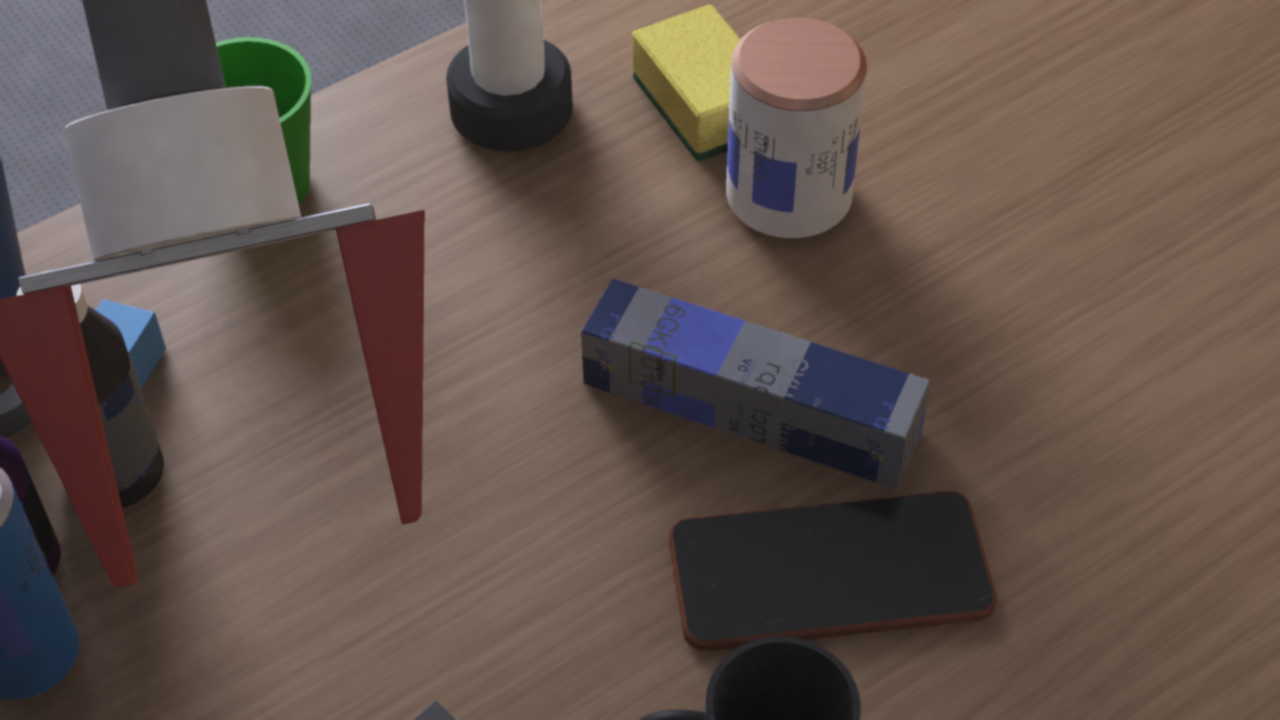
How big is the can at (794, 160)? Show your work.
Physical size ~ 12.6 cm
Endpoints: (791, 238), (801, 17)
Apparent size = sqrt((801 - 791)**2 + (238 - 17)**2) = 221 px
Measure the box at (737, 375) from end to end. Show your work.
Physical size ~ 18.3 cm
Endpoints: (585, 325), (919, 436)
Apparent size = sqrt((919 - 585)**2 + (436 - 325)**2) = 352 px
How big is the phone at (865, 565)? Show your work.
Physical size ~ 15.6 cm
Endpoints: (676, 586), (984, 552)
Apparent size = sqrt((984 - 676)**2 + (586 - 552)**2) = 310 px
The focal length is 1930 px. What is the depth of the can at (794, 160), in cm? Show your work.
Depth = focal length * physical size / apparent size = 1930 * 12.6 / 221 = 110.0 cm
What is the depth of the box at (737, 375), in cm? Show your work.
Depth = focal length * physical size / apparent size = 1930 * 18.3 / 352 = 100.3 cm
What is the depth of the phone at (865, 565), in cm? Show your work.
Depth = focal length * physical size / apparent size = 1930 * 15.6 / 310 = 97.1 cm
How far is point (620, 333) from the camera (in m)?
1.02
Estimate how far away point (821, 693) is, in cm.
85.1
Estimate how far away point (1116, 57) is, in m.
1.22
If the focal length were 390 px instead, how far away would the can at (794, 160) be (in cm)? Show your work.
Depth = focal length * physical size / apparent size = 390 * 12.6 / 221 = 22.2 cm
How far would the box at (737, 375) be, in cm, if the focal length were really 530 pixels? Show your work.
Depth = focal length * physical size / apparent size = 530 * 18.3 / 352 = 27.6 cm
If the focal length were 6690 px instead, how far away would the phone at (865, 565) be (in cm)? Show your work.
Depth = focal length * physical size / apparent size = 6690 * 15.6 / 310 = 336.7 cm
